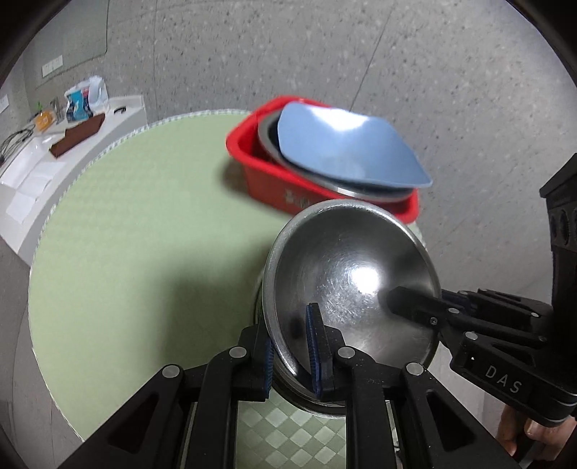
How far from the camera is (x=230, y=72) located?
1.457 ft

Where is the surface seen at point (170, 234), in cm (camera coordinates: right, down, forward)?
(-15.6, -2.1, 26.4)

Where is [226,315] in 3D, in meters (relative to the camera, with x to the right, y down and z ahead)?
(-0.070, 0.073, 0.235)

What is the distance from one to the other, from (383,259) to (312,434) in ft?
0.679

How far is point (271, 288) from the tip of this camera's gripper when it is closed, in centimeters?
2.9

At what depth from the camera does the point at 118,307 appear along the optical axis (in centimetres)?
19.9

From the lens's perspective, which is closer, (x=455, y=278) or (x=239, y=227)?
(x=239, y=227)

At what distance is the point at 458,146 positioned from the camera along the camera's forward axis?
45.9cm

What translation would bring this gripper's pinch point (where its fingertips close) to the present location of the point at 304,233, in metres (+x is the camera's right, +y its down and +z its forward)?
(0.010, -0.045, 0.010)

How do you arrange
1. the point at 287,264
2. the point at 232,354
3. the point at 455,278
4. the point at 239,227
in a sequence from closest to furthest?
the point at 232,354
the point at 287,264
the point at 239,227
the point at 455,278

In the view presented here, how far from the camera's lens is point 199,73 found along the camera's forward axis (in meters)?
0.446

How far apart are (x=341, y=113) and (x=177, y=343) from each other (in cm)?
42.3

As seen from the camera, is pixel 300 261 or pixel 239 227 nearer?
pixel 300 261

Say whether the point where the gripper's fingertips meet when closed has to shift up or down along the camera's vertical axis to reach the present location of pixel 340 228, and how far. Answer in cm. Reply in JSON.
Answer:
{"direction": "up", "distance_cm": 5.0}

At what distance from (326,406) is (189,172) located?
0.358m

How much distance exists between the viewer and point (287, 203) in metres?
0.296

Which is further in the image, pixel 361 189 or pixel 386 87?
pixel 386 87

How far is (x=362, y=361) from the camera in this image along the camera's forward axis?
69 millimetres

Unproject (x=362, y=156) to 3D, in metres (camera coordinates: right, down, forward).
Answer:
(0.123, -0.155, 0.330)

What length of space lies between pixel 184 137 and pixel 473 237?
3.630 feet

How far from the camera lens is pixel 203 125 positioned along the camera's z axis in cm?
39.5

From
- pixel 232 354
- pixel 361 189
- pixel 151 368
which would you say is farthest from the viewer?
pixel 361 189

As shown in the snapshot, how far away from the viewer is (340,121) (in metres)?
0.334

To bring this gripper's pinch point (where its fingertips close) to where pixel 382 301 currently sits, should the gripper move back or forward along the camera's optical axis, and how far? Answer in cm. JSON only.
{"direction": "forward", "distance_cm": 2.9}

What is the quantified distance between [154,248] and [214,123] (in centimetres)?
31.1

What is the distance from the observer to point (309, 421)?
194mm

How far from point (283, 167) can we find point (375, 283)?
0.166m
